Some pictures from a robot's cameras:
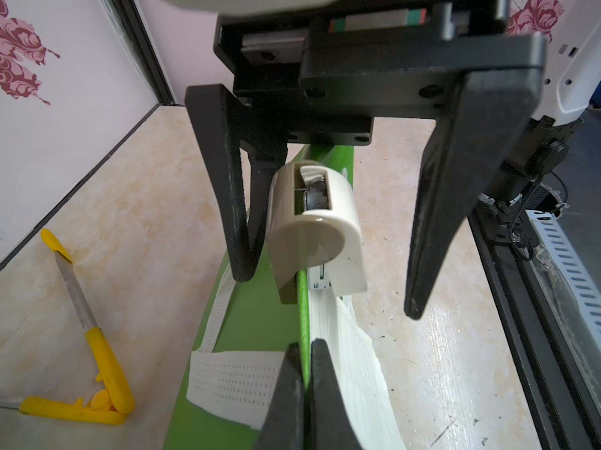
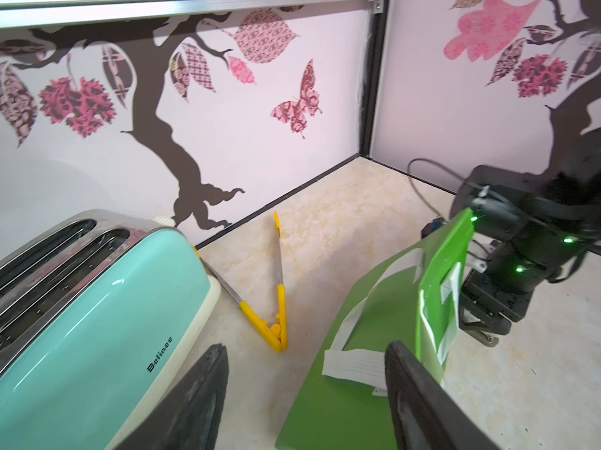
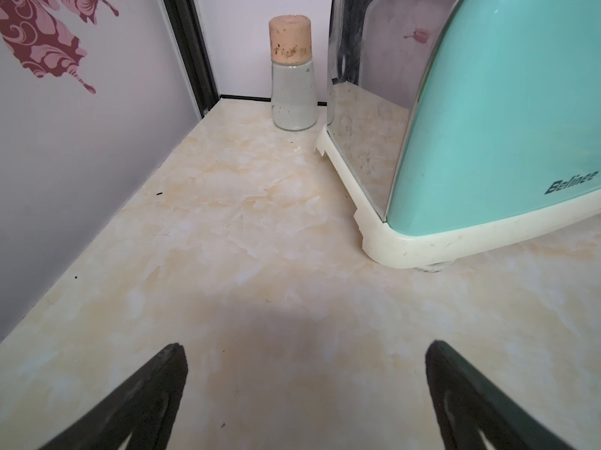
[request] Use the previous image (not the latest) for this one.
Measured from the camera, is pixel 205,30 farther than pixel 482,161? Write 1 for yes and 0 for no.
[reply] 0
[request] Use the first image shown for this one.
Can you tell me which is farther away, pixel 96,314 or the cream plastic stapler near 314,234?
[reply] Pixel 96,314
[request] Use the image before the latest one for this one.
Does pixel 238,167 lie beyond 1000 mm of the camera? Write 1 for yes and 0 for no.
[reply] 0
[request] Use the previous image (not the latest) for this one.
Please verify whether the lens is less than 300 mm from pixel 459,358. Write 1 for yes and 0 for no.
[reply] 0
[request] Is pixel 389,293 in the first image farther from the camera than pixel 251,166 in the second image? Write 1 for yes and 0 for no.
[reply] 0
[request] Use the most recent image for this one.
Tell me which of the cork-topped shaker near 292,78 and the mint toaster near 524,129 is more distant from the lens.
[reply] The cork-topped shaker
